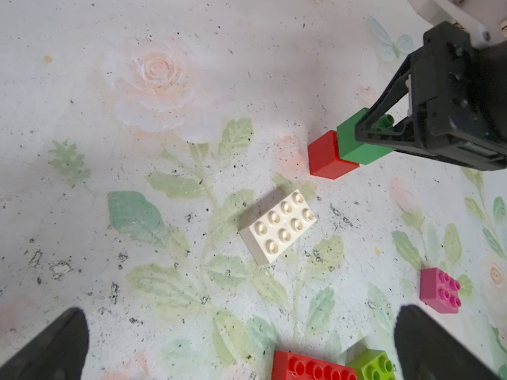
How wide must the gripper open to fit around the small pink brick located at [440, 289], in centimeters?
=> 4.0
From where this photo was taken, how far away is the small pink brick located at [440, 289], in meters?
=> 0.324
